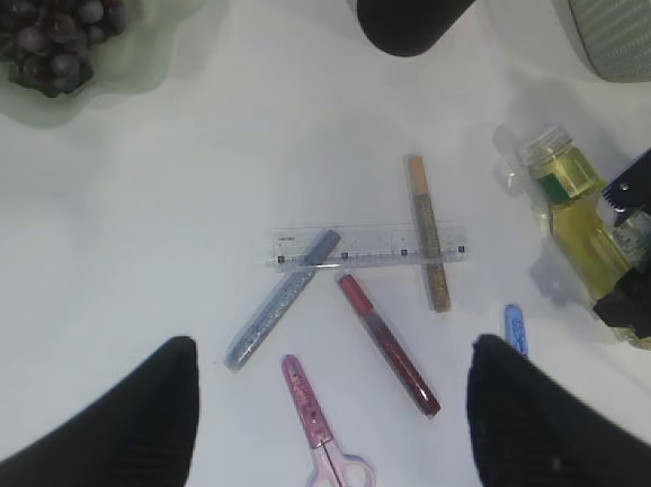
**Say which is nearer to the lens: the point at <523, 95> or the point at <79, 120>.**
the point at <79, 120>

**Can you tell how far the pink scissors at <322, 432> is from the camera?**
16.5 in

**The point at <258, 256> is less than 9.4 in from camera, true? Return a boolean.**
false

